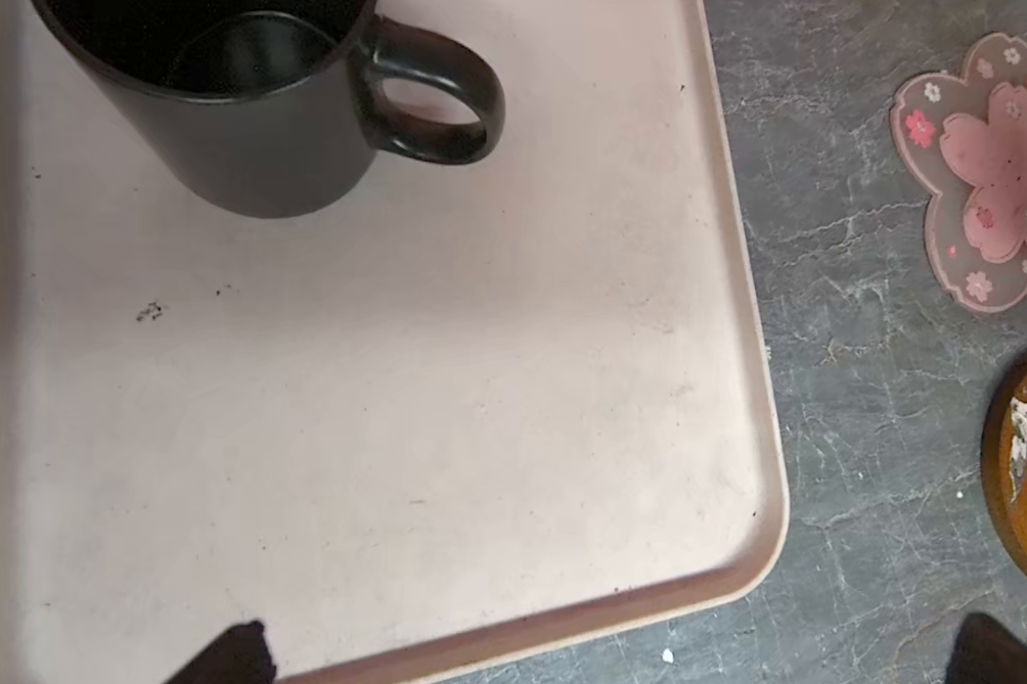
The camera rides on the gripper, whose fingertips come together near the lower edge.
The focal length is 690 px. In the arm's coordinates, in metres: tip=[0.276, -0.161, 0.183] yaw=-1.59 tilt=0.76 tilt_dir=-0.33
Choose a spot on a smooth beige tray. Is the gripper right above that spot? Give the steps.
Smooth beige tray: pixel (380, 400)
Spot straight below the gripper: (470, 534)
Gap right in the image ~ -0.035 m
Gap up in the image ~ 0.045 m
Image right, in the arm's axes = (cos(yaw), sin(yaw)) = (cos(-1.59), sin(-1.59)) = (-0.019, -1.000)
Image up, in the arm's axes = (-sin(yaw), cos(yaw)) = (1.000, -0.019)
Move = gap right * image right + gap up * image up = -0.035 * (-0.019, -1.000) + 0.045 * (1.000, -0.019) = (0.046, 0.034) m
Target = tip + move = (0.276, -0.161) + (0.046, 0.034) = (0.322, -0.127) m
Distance to move = sqrt(0.046**2 + 0.034**2) = 0.057 m
Lined up (within 0.02 m)? 0.057 >= 0.02, so no
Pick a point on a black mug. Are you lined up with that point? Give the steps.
Black mug: pixel (198, 6)
Spot straight below the gripper: (470, 534)
Gap right in the image ~ -0.104 m
Gap up in the image ~ 0.171 m
Image right, in the arm's axes = (cos(yaw), sin(yaw)) = (cos(-1.59), sin(-1.59)) = (-0.019, -1.000)
Image up, in the arm's axes = (-sin(yaw), cos(yaw)) = (1.000, -0.019)
Move = gap right * image right + gap up * image up = -0.104 * (-0.019, -1.000) + 0.171 * (1.000, -0.019) = (0.173, 0.101) m
Target = tip + move = (0.276, -0.161) + (0.173, 0.101) = (0.449, -0.060) m
Distance to move = sqrt(0.173**2 + 0.101**2) = 0.200 m
Lined up (within 0.02 m)? 0.200 >= 0.02, so no
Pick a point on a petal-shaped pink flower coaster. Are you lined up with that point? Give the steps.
Petal-shaped pink flower coaster: pixel (1007, 175)
Spot straight below the gripper: (470, 534)
Gap right in the image ~ 0.274 m
Gap up in the image ~ 0.159 m
Image right, in the arm's axes = (cos(yaw), sin(yaw)) = (cos(-1.59), sin(-1.59)) = (-0.019, -1.000)
Image up, in the arm's axes = (-sin(yaw), cos(yaw)) = (1.000, -0.019)
Move = gap right * image right + gap up * image up = 0.274 * (-0.019, -1.000) + 0.159 * (1.000, -0.019) = (0.154, -0.277) m
Target = tip + move = (0.276, -0.161) + (0.154, -0.277) = (0.430, -0.438) m
Distance to move = sqrt(0.154**2 + (-0.277)**2) = 0.317 m
Lined up (within 0.02 m)? 0.317 >= 0.02, so no
